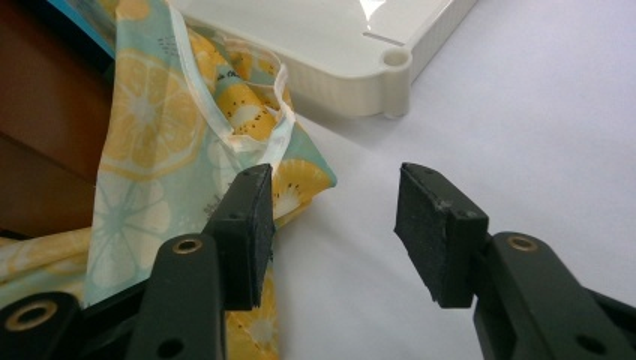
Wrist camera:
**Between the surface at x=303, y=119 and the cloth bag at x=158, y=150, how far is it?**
10.5cm.

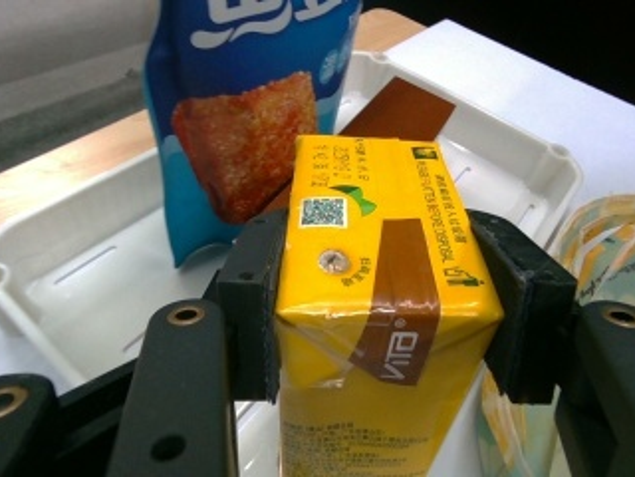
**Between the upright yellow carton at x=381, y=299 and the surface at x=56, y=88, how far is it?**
162.4cm.

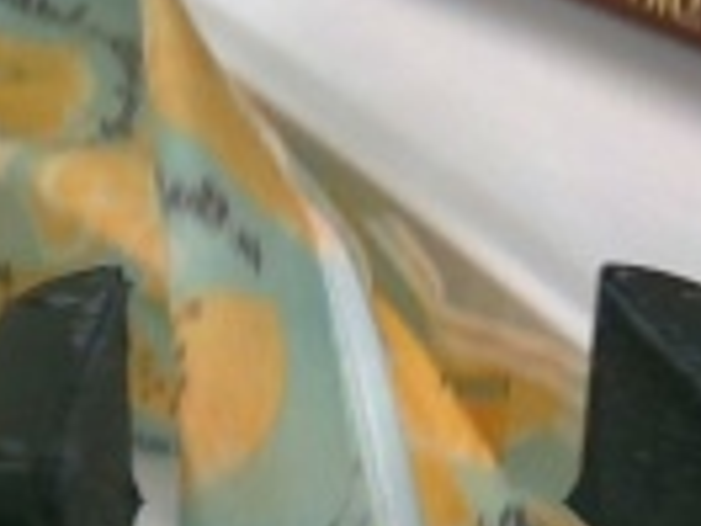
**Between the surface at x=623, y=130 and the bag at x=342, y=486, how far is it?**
14.9cm.

